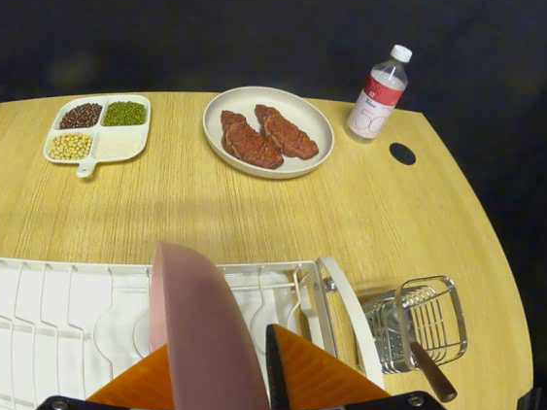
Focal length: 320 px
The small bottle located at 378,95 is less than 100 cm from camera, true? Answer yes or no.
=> yes
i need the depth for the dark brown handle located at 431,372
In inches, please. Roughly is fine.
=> roughly 7 in
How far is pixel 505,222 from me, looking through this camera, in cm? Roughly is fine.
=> roughly 82 cm
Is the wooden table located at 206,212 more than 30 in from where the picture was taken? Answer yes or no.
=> no
